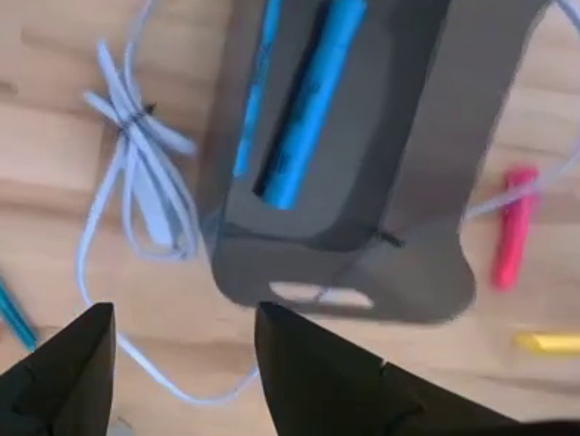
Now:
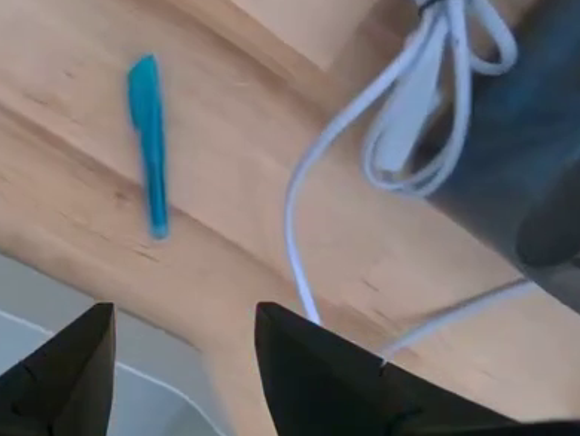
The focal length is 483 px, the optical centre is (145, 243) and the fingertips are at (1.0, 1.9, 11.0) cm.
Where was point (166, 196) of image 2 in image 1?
[26, 322]
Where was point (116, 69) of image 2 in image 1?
out of view
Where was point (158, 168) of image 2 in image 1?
[7, 306]
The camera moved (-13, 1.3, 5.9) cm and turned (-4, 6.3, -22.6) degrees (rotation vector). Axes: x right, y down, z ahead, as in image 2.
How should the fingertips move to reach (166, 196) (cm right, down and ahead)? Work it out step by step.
Same point in image 1: (26, 322)
Lens distortion: small
Corrected for the turn = (26, 322) rotated by (4, -6.3, 22.6) degrees = (-46, 227)
Parallax in x = -46 - 166 = -212 px
Pixels from centre = -46 - 145 = -191 px
Depth = (focal length * move right - pixels from centre * move ahead) / parallax = (483 * (-13) - (-191) * 5.9) / (-212) = (-6279 - (-1126.9)) / (-212) = -5152.1 / (-212) = 24.3 cm
Right of the camera = (x - centre x) * depth / focal length = (166 - 145) * 24.3 / 483 = 1.1 cm
Down from the camera = (y - centre y) * depth / focal length = (196 - 243) * 24.3 / 483 = -2.4 cm
Offset = (right, down, depth) - fingertips = (1.1, -2.4, 24.3) - (1.0, 1.9, 11.0) = (0.1, -4.3, 13.3) cm
If I closed now, would that point be between the fingertips? no
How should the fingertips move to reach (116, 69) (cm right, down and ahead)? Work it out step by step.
Same point in image 1: out of view, so can't triangulate
Estimated depth ≈ 22.1 cm
Right of the camera = (x - centre x) * depth / focal length = (116 - 145) * 22.1 / 483 = -1.3 cm
Down from the camera = (y - centre y) * depth / focal length = (69 - 243) * 22.1 / 483 = -8.0 cm
Offset = (right, down, depth) - fingertips = (-1.3, -8.0, 22.1) - (1.0, 1.9, 11.0) = (-2.3, -9.9, 11.1) cm
If I closed now, would that point be between the fingertips? no
